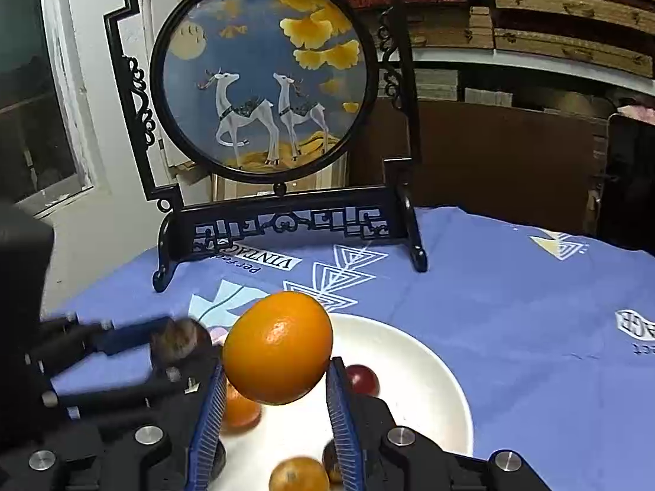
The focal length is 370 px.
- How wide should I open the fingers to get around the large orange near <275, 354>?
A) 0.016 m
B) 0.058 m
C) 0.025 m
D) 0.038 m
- D)
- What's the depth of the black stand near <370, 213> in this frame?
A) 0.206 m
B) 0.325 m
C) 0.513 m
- C)
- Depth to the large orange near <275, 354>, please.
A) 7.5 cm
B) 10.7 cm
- B)
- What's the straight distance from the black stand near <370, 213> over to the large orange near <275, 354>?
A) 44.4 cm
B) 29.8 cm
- A)
